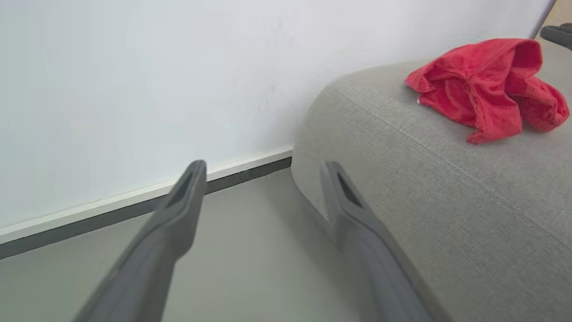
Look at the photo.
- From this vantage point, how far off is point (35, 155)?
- 40.8 centimetres.
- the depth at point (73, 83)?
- 38.6 centimetres.
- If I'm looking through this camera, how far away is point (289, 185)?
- 74.3 centimetres.
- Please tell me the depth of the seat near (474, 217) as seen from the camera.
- 34.5 centimetres.
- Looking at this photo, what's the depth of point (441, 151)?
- 38.2 centimetres.
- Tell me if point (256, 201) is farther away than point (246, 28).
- Yes.
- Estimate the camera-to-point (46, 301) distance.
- 42.4 centimetres.
